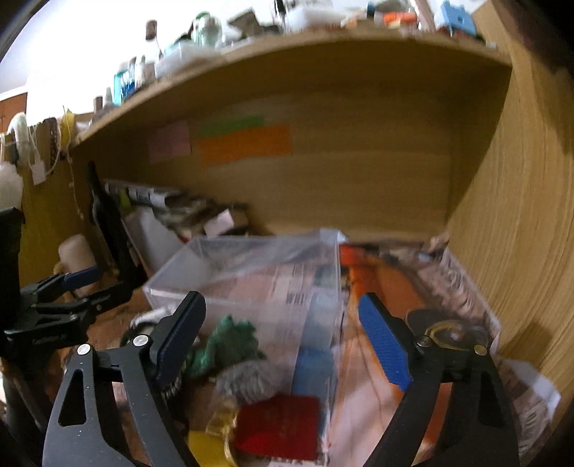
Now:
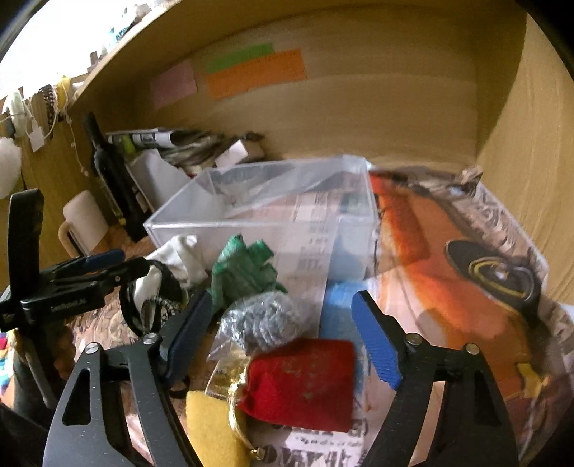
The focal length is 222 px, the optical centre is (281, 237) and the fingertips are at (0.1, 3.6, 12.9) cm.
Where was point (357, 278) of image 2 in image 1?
[325, 346]
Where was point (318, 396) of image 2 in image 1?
[291, 436]
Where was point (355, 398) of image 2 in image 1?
[319, 438]
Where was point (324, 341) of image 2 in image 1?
[295, 397]
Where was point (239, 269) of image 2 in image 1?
[229, 341]
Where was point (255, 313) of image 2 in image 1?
[242, 375]
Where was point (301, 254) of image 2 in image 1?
[278, 325]
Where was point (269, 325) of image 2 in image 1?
[253, 384]
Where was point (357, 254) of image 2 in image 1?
[326, 325]
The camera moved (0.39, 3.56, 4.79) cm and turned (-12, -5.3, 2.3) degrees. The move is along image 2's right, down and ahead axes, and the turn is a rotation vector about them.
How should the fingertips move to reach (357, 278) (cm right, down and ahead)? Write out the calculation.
Same point in image 1: (325, 346)
Lens distortion: too large to triangulate
Depth ≈ 21.2 cm
Right of the camera ≈ 7.7 cm
Down from the camera ≈ 4.1 cm
From the fingertips = (right, down, depth) − fingertips = (7.7, 4.1, 21.2) − (0.1, 3.6, 12.9) = (7.6, 0.5, 8.3) cm
Between the fingers? no
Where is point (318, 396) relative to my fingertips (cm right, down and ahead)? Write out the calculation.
Same point in image 1: (291, 436)
Lens distortion: too large to triangulate
Depth ≈ 11.2 cm
Right of the camera ≈ 2.3 cm
Down from the camera ≈ 9.9 cm
From the fingertips = (right, down, depth) − fingertips = (2.3, 9.9, 11.2) − (0.1, 3.6, 12.9) = (2.2, 6.3, -1.7) cm
Between the fingers? no
